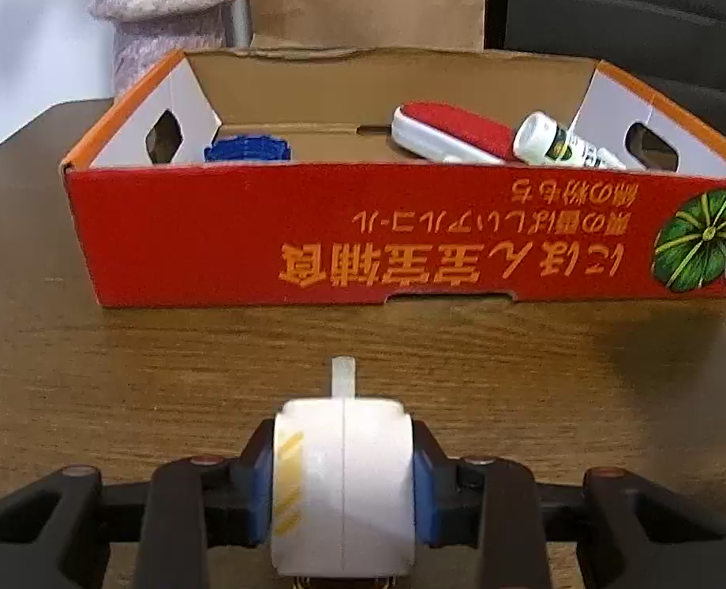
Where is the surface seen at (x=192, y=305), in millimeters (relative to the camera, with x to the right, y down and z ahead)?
(-75, 5, 253)

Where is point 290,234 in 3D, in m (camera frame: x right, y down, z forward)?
(-0.029, -0.024, 0.233)

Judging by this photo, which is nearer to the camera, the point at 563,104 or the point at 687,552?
the point at 687,552

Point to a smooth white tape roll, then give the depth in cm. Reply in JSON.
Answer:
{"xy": [342, 491], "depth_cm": 12.1}

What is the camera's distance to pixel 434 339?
0.799ft

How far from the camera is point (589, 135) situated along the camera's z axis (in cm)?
41.7

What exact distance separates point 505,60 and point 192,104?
0.760ft

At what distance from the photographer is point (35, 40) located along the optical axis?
1.715ft

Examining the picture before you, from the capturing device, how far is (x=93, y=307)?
254mm

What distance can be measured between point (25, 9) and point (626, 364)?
0.640m

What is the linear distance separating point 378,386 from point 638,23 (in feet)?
1.245

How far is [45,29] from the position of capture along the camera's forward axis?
517mm

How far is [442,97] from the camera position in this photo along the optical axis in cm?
42.5

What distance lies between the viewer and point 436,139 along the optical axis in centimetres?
36.6

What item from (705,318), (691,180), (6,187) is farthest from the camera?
(6,187)

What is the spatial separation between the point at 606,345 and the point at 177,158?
0.256 meters

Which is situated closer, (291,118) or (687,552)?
(687,552)

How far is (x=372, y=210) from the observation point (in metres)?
0.228
